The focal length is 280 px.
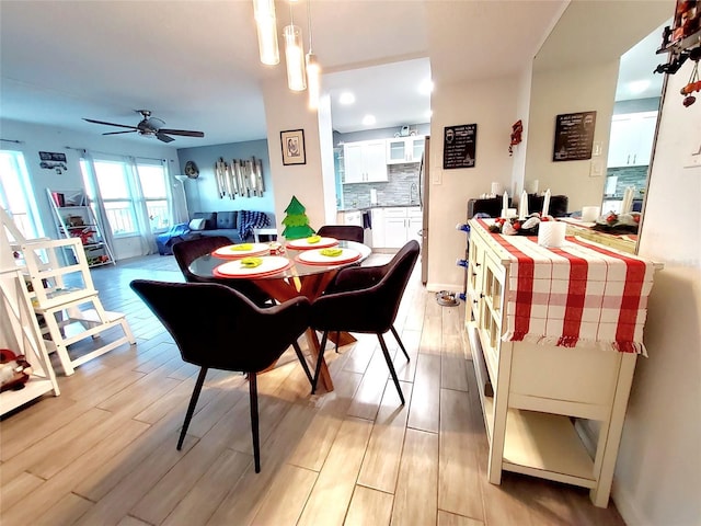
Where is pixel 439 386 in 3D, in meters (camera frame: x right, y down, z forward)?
(0.51, 0.70, 1.60)

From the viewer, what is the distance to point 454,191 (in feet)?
9.56

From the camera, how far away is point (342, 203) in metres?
5.87

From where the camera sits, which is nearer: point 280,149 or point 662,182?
point 662,182

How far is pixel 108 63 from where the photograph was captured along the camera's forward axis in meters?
2.62

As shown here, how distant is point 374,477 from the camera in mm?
1109

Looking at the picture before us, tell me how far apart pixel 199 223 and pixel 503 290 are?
7.05 m

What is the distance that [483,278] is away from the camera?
4.41 ft

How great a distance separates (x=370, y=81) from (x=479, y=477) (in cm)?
359

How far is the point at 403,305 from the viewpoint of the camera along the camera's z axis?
2.77 meters

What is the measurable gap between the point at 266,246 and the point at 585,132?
1.92 m

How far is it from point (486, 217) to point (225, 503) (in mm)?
2279

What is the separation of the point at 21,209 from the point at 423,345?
6.50m

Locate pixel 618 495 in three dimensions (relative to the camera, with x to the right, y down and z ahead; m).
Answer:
(0.92, 0.80, 0.97)

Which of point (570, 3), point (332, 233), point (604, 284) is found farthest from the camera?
point (332, 233)

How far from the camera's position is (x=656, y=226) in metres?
0.85

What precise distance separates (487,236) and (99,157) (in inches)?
283

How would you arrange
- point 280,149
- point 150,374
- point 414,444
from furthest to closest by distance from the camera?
point 280,149 → point 150,374 → point 414,444

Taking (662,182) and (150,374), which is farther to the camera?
(150,374)

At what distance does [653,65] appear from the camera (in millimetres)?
870

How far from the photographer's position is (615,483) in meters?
0.99

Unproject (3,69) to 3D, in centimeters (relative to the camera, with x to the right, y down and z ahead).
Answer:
(-329, -184, 268)

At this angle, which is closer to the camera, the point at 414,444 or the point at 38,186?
the point at 414,444
